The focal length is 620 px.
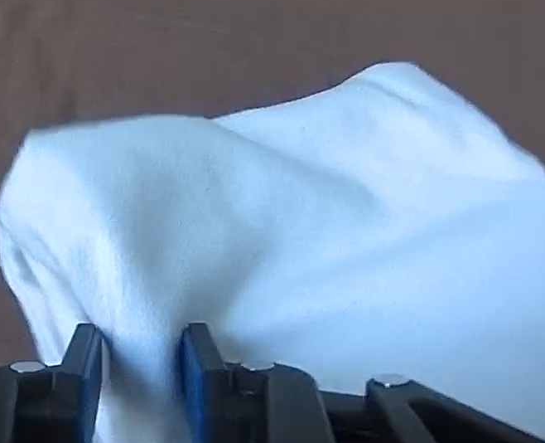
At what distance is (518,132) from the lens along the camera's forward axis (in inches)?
13.75

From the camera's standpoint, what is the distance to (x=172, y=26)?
0.946 ft

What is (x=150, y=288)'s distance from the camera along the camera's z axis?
0.151 meters

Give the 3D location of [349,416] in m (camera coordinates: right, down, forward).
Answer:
(0.014, 0.032, 0.099)

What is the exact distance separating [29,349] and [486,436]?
13.3 centimetres

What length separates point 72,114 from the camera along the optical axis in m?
0.229

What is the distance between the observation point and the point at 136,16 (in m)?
0.284

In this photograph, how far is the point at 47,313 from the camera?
0.508ft

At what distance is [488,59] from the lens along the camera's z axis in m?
0.398

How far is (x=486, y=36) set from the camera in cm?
42.4

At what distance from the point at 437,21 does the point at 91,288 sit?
0.339 m

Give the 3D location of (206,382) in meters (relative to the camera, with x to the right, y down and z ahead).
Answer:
(-0.011, 0.029, 0.110)

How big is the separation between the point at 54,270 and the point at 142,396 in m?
0.040

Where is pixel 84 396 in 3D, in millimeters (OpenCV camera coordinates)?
(-31, 30, 99)

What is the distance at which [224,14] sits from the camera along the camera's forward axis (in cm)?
31.0
